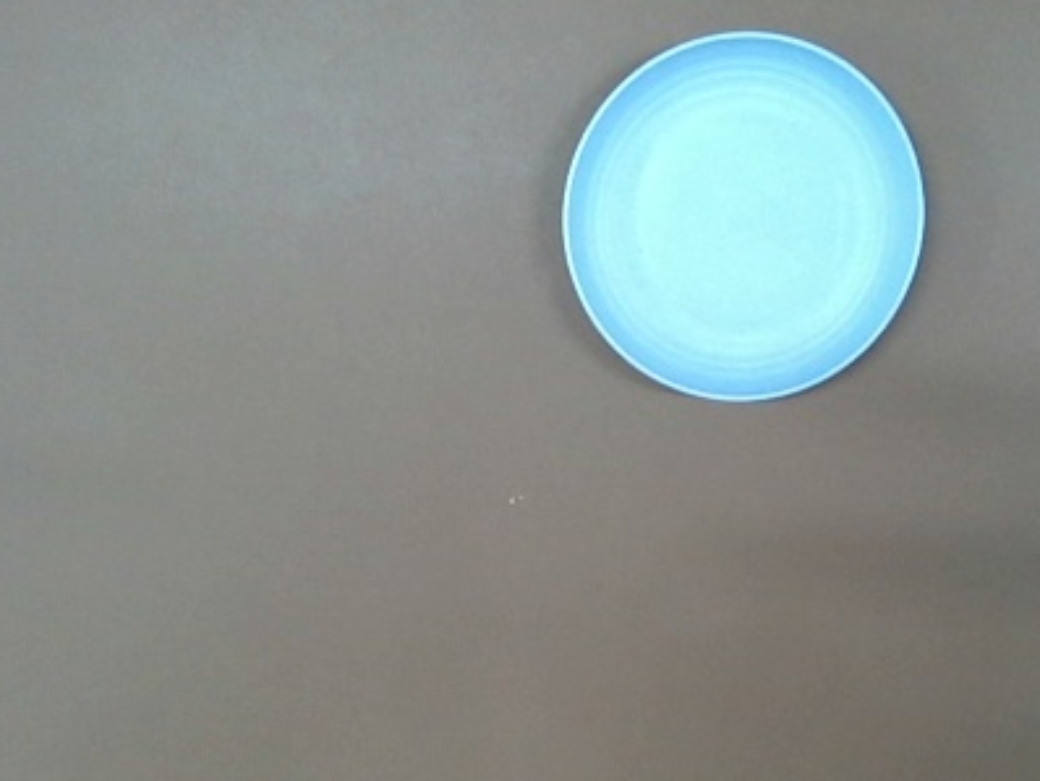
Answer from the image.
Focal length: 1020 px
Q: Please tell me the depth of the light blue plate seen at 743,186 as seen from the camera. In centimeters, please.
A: 57.4
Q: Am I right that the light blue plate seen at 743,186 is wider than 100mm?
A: yes
